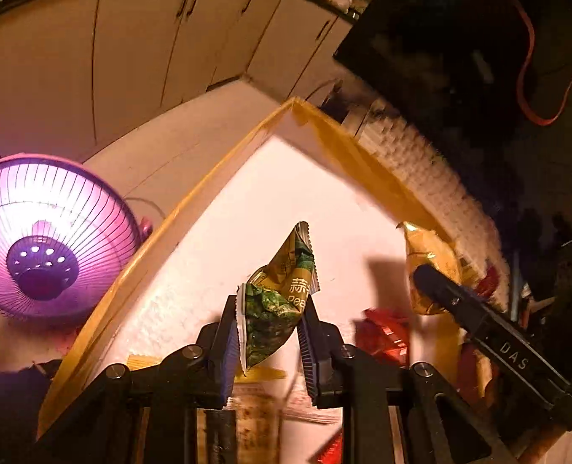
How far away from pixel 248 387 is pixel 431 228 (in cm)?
24.2

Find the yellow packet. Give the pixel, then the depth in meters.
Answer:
(430, 248), 0.167 meters

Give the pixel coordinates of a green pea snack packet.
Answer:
(279, 300)

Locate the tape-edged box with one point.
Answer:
[205,195]

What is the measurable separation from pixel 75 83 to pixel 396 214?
2.988 ft

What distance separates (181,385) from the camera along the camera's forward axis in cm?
6.1

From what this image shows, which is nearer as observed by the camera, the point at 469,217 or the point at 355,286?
the point at 355,286

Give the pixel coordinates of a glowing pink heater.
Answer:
[41, 237]

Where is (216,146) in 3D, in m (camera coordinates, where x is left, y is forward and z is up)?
(0.330, 1.176, 0.412)

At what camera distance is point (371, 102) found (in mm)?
301

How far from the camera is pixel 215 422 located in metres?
0.09

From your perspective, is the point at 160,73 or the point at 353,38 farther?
the point at 160,73

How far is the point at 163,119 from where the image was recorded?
1.09 meters

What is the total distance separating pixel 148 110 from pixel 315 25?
39.65 inches

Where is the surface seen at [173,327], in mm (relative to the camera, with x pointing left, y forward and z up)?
(58, 121, -50)

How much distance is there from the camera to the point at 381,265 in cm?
22.3

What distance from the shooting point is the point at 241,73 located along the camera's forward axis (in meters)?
1.43

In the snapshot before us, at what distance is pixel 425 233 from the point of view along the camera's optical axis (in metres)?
0.18

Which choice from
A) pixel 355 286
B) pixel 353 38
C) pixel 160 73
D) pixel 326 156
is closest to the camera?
pixel 355 286

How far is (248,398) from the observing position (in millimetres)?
105

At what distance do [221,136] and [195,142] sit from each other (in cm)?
15.3
